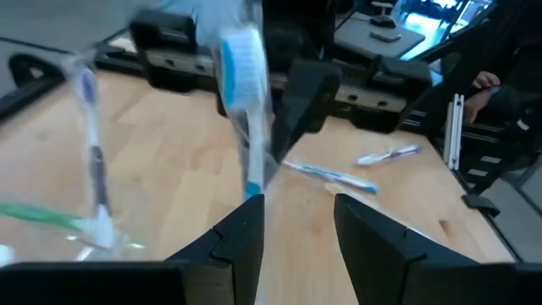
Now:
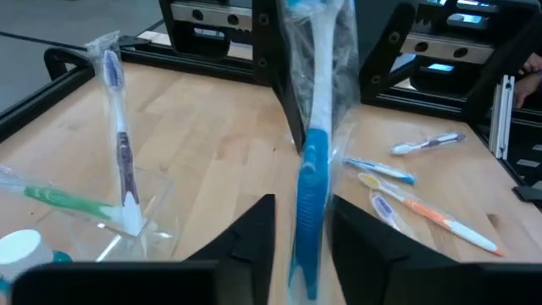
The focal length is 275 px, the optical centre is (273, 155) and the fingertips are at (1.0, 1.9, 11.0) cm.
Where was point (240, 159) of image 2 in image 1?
[213, 169]
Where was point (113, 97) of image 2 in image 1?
[88, 113]
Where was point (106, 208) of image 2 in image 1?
[78, 221]
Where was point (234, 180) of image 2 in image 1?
[207, 191]
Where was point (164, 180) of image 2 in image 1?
[137, 191]
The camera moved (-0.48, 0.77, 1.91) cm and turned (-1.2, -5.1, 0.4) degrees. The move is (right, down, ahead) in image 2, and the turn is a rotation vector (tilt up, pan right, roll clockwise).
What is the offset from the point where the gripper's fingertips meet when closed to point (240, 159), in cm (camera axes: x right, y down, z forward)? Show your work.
Match in image 1: (213, 169)
Lens distortion: small
Without the rotation = (213, 169) rotated by (1.2, 5.1, -0.4) degrees = (238, 163)
Shift in y = 163 - 159 = 4 px, too small to triangulate
Depth by eye ≈ 37.0 cm
Right of the camera = (x - centre x) × depth / focal length = (240 - 273) × 37.0 / 275 = -4.4 cm
Down from the camera = (y - centre y) × depth / focal length = (159 - 155) × 37.0 / 275 = 0.5 cm
From the fingertips = (right, down, depth) - fingertips = (-4.4, 0.5, 37.0) - (1.0, 1.9, 11.0) = (-5.4, -1.4, 26.0) cm
Would the fingertips close on that exact spot? no
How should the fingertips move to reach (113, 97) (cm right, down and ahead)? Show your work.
Match in image 1: (88, 113)
Lens distortion: small
Without the rotation = (88, 113) rotated by (1.2, 5.1, -0.4) degrees = (121, 111)
Shift in y = 111 - 97 = 14 px
Pixels from centre = 111 - 155 = -44 px
Depth = (focal length × move down - pixels from centre × move ahead) / shift = (275 × 0.77 - (-44) × 1.91) / 14 = (211.75 - (-84.04)) / 14 = 295.79 / 14 = 21.1 cm
Right of the camera = (x - centre x) × depth / focal length = (113 - 273) × 21.1 / 275 = -12.3 cm
Down from the camera = (y - centre y) × depth / focal length = (97 - 155) × 21.1 / 275 = -4.5 cm
From the fingertips = (right, down, depth) - fingertips = (-12.3, -4.5, 21.1) - (1.0, 1.9, 11.0) = (-13.3, -6.4, 10.1) cm
Would the fingertips close on that exact spot? no
